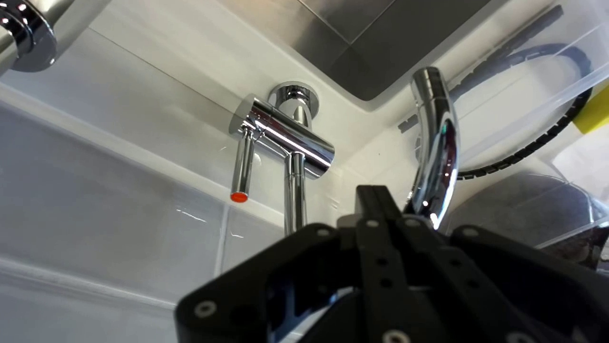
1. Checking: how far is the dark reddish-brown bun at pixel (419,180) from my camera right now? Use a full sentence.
There isn't a dark reddish-brown bun in this view.
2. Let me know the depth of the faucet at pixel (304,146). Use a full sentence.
Seen from the camera, the faucet at pixel (304,146) lies at a depth of 12.2 in.
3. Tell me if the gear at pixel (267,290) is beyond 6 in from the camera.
This photo doesn't show any gear.
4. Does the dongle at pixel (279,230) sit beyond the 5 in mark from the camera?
I can't spot any dongle.
